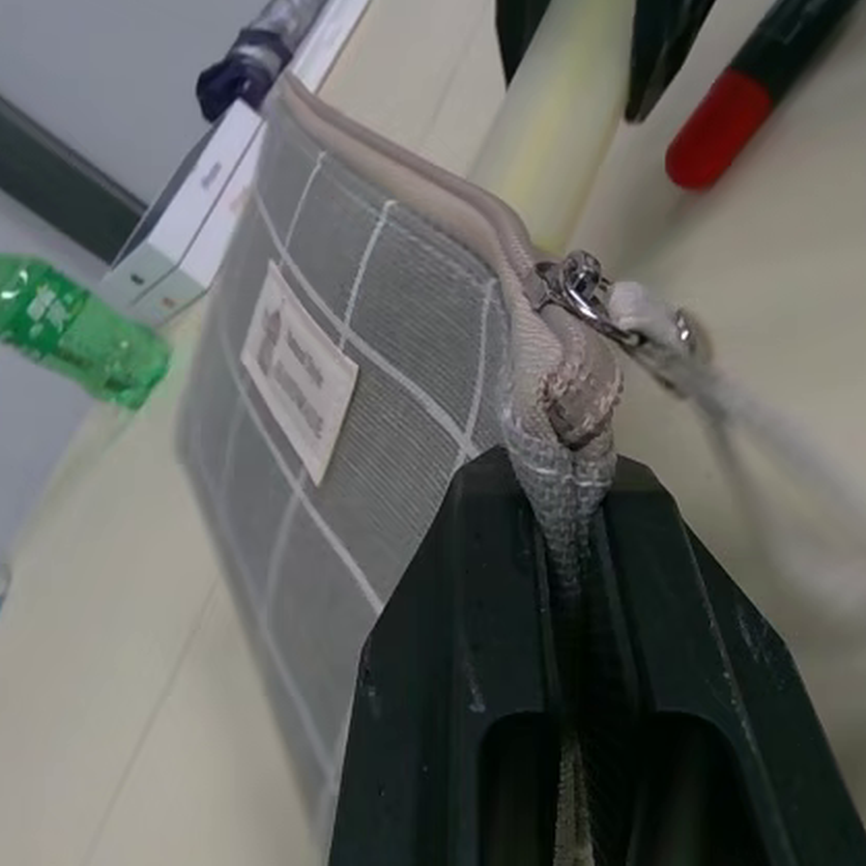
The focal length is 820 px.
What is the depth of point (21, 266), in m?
0.51
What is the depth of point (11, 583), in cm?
53.3
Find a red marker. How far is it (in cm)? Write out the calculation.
Location: (796, 27)
Edges: (768, 15), (820, 55)
Apparent size = √((820 − 768)² + (55 − 15)²) = 66 px
True size ≈ 1.9 cm
Distance = focal length × true size ÷ apparent size = 820 × 1.9 ÷ 66 = 23.6 cm
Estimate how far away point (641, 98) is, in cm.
19.5
